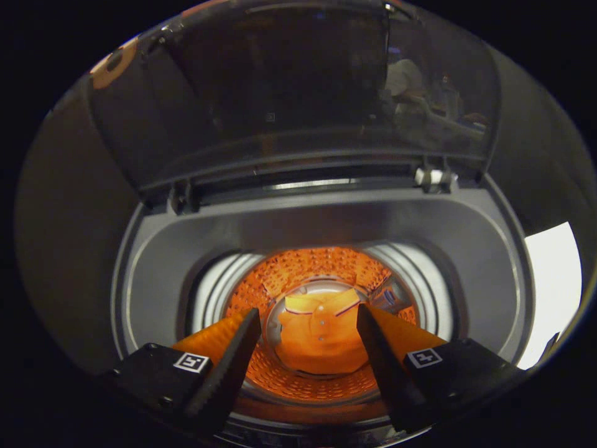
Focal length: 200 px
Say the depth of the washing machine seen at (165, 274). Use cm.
roughly 15.6 cm

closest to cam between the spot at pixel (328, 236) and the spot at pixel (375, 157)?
the spot at pixel (375, 157)

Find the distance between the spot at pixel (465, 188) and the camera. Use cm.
roughly 13.2 cm

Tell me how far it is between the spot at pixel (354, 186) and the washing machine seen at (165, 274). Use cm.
roughly 18.7 cm

